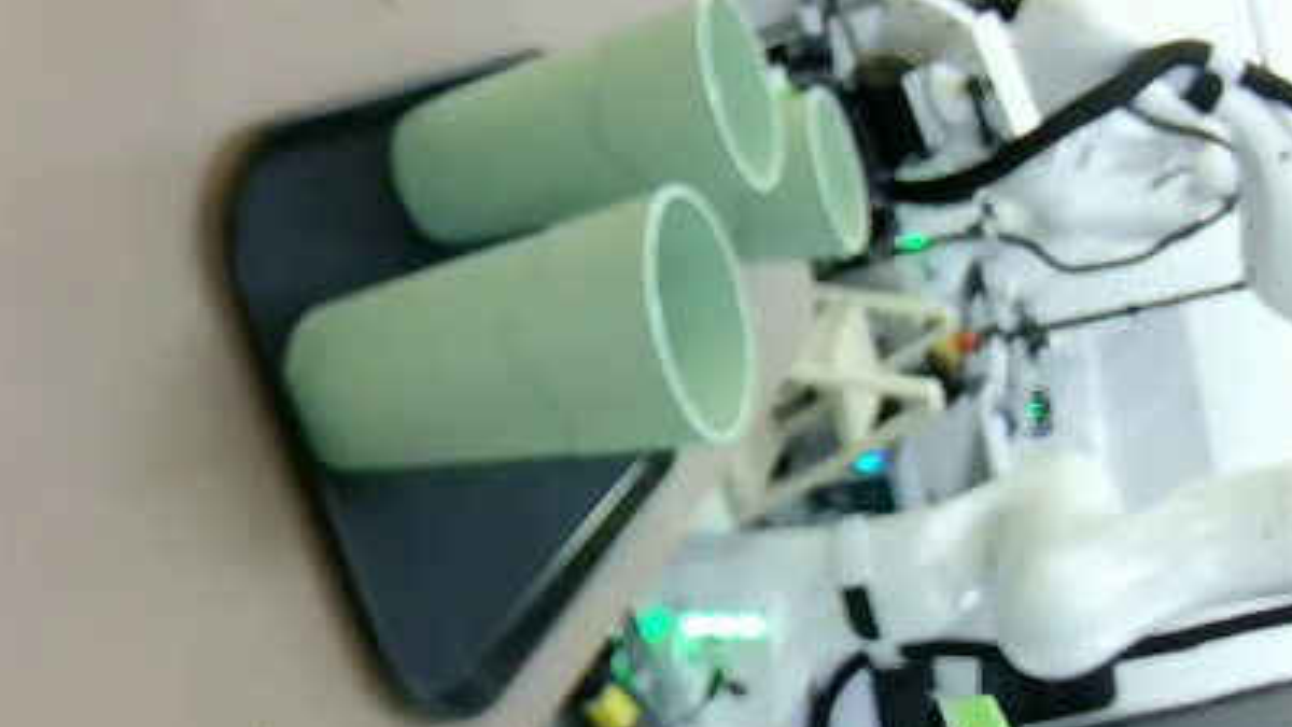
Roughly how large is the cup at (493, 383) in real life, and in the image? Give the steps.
Real size ~ 17.0 cm
Endpoints: (314, 444), (745, 298)
Apparent size = sqrt((745 - 314)**2 + (444 - 298)**2) = 455 px
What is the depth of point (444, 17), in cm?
60.0
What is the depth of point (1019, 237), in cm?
227.1
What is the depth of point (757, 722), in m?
1.035
